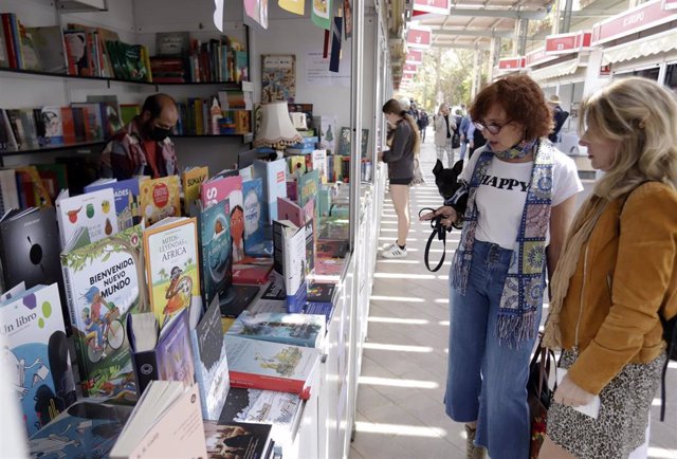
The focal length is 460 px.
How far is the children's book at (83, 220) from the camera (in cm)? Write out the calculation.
Edges: (58, 228), (117, 216)
Physical size ~ 14.2 cm
Apparent size = sqrt((117 - 58)**2 + (228 - 216)**2) = 60 px
Distance from the camera = focal length * physical size / apparent size = 460 * 14.2 / 60 = 108.9 cm
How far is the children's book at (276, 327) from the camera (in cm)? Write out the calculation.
Edges: (231, 326), (325, 331)
Physical size ~ 25.3 cm
Apparent size = sqrt((325 - 231)**2 + (331 - 326)**2) = 94 px
Distance from the camera = focal length * physical size / apparent size = 460 * 25.3 / 94 = 123.8 cm
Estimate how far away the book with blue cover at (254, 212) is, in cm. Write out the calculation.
Edges: (255, 178), (256, 256)
Physical size ~ 33.1 cm
Apparent size = sqrt((256 - 255)**2 + (256 - 178)**2) = 78 px
Distance from the camera = focal length * physical size / apparent size = 460 * 33.1 / 78 = 195.2 cm
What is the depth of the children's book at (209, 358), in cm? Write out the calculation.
Edges: (205, 312), (217, 420)
Physical size ~ 20.2 cm
Apparent size = sqrt((217 - 205)**2 + (420 - 312)**2) = 109 px
Distance from the camera = focal length * physical size / apparent size = 460 * 20.2 / 109 = 85.2 cm
